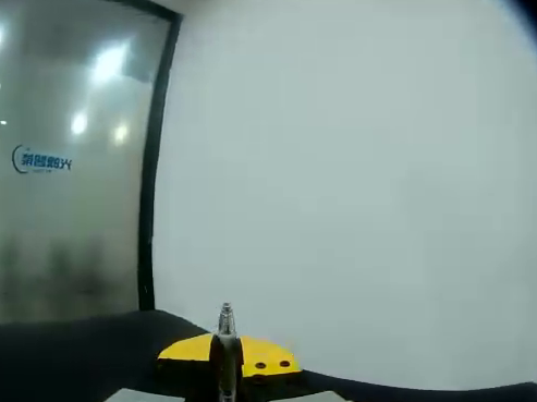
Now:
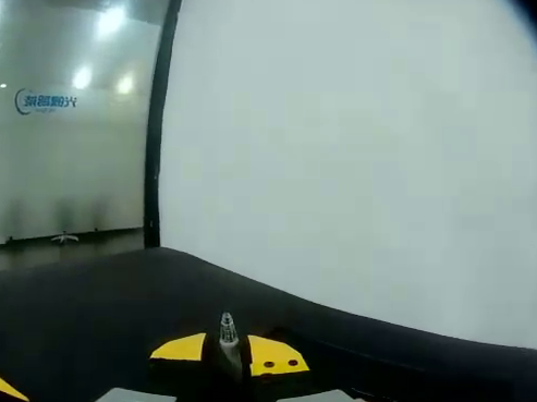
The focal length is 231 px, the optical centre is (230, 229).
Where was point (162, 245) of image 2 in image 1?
[157, 308]
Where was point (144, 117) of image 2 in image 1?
[137, 178]
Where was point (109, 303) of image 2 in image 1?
[107, 368]
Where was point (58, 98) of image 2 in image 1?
[54, 159]
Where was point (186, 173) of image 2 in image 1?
[178, 240]
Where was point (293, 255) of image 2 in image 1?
[280, 325]
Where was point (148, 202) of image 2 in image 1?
[143, 263]
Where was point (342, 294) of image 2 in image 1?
[327, 360]
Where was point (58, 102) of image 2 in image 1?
[53, 164]
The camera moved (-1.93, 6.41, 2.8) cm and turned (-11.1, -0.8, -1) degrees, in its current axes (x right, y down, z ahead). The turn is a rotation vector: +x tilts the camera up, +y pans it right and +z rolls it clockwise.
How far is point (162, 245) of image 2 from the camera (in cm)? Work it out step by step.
Same point in image 1: (157, 308)
Lens distortion: too large to triangulate
Estimated depth ≈ 84.3 cm
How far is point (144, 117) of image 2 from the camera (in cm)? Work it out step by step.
Same point in image 1: (137, 178)
Lens distortion: too large to triangulate
Estimated depth ≈ 76.1 cm
